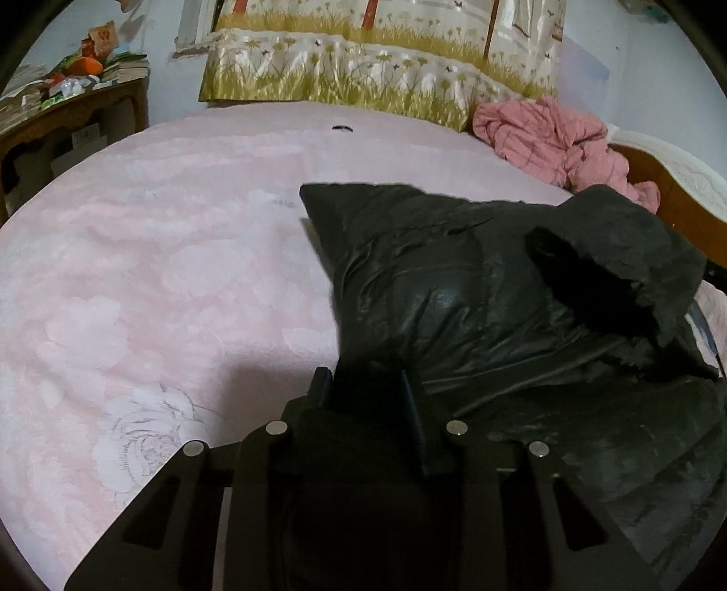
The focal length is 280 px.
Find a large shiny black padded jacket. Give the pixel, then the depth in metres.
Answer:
(455,291), 0.133 metres

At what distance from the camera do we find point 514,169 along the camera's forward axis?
2.290ft

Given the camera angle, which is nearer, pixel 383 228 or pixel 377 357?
pixel 377 357

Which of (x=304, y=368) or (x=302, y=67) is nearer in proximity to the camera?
(x=304, y=368)

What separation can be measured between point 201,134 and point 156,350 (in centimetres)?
53.7

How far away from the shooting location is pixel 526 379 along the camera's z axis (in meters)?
0.127

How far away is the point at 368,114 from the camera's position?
2.570 feet

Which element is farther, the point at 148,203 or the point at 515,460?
the point at 148,203

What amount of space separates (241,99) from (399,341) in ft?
3.772

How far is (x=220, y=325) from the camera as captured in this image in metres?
0.136

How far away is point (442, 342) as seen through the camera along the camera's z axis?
0.128 m

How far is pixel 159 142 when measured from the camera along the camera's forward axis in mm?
385

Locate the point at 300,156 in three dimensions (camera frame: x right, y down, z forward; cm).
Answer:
(-8.9, -21.6, 36.2)

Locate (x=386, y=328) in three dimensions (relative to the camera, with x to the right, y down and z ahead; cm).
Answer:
(1.2, 1.2, 13.0)

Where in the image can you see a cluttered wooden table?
[68, 114]

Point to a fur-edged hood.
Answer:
[636,255]

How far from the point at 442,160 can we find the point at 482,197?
172mm

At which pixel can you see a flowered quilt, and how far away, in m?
(364, 73), 0.838 m

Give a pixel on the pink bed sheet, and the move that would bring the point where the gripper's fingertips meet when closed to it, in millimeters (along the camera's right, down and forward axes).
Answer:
[159,273], offset (-136, -55, 21)

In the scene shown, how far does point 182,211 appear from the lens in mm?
211

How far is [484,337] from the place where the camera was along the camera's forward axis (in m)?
0.130

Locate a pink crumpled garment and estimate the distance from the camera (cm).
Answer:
(555, 137), 71.3 cm

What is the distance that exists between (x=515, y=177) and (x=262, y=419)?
0.769 m
